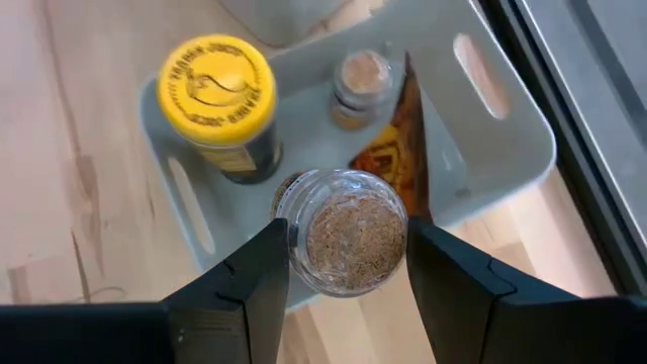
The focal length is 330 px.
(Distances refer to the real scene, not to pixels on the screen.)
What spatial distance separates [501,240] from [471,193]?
0.056m

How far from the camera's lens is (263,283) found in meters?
0.072

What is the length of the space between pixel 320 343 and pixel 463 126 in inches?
7.11

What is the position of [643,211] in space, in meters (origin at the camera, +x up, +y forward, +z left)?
(-0.025, 0.251, -0.247)

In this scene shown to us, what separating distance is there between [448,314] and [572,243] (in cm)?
23.7

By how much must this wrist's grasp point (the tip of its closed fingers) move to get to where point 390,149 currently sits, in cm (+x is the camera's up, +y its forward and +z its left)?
(3.5, 6.3, -2.5)

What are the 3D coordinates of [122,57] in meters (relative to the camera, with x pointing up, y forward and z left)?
(0.096, 0.256, 0.156)

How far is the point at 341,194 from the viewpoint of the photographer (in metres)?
0.101

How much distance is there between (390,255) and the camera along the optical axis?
99 millimetres

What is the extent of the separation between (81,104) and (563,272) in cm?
38.3

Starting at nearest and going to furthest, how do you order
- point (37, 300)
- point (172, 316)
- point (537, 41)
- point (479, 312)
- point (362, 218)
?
1. point (172, 316)
2. point (479, 312)
3. point (362, 218)
4. point (37, 300)
5. point (537, 41)

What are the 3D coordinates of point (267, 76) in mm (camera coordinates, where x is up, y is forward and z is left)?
(44, 141, 23)

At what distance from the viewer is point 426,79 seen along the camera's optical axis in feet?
0.826

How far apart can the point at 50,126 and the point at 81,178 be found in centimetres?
4.8

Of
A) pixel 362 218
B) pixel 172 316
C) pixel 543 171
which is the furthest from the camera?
pixel 543 171

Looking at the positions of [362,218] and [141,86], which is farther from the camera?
[141,86]

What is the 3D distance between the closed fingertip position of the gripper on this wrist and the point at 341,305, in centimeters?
13.9

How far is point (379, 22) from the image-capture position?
8.54 inches

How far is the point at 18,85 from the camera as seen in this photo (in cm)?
24.7

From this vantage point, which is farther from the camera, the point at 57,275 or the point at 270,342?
the point at 57,275

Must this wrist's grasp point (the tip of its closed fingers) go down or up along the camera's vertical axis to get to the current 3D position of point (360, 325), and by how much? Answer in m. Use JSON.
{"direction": "down", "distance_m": 0.082}

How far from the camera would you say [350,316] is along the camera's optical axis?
0.748 feet

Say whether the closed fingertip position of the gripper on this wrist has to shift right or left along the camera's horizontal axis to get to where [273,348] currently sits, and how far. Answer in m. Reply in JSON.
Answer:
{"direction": "left", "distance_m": 0.023}

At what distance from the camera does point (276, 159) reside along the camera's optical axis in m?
0.225

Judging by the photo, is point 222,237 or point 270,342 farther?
point 222,237

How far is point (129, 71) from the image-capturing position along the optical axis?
0.254 metres

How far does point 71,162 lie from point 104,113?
42mm
